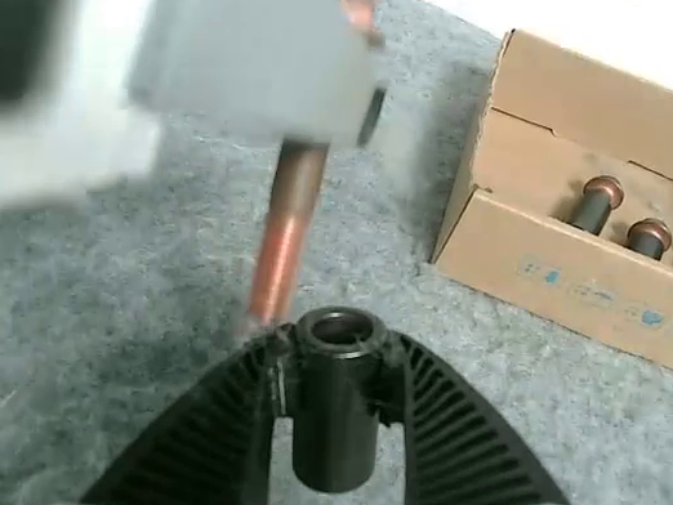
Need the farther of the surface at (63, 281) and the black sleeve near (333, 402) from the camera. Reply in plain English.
The surface at (63, 281) lies farther out.

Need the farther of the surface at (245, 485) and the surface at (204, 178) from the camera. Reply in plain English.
The surface at (204, 178) lies farther out.

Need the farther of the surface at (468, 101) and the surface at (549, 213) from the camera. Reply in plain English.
The surface at (468, 101) lies farther out.

